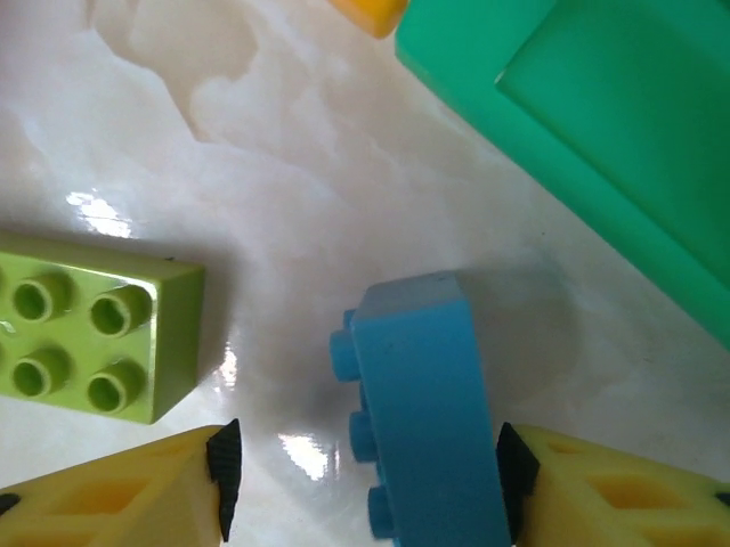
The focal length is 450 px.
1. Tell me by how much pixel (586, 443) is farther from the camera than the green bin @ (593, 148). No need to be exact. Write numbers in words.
two centimetres
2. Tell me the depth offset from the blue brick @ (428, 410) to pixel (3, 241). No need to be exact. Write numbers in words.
three centimetres
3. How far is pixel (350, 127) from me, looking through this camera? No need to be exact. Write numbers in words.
ten centimetres
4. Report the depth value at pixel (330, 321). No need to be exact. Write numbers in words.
ten centimetres
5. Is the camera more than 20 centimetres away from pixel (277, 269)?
no
